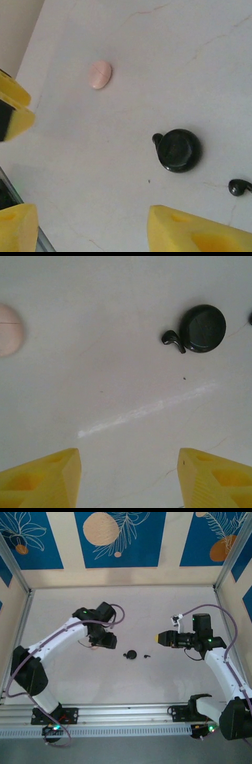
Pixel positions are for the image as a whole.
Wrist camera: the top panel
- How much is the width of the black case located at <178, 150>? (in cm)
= 4.7
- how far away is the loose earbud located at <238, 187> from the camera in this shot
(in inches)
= 9.1
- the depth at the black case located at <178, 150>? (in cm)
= 27.5
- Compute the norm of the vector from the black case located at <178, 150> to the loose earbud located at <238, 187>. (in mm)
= 66
